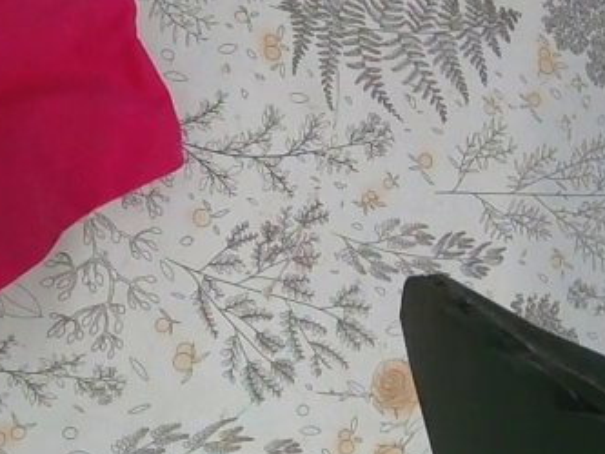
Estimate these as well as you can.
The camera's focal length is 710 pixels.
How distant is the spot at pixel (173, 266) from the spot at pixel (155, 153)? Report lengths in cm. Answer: Around 5.7 centimeters
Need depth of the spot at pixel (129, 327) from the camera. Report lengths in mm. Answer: Around 325 millimeters
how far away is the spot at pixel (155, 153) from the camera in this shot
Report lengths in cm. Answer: Around 31.3 centimeters
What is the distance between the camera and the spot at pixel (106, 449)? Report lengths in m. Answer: Around 0.319 meters
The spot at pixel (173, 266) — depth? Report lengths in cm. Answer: Around 33.5 centimeters
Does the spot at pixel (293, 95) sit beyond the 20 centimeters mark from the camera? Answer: Yes
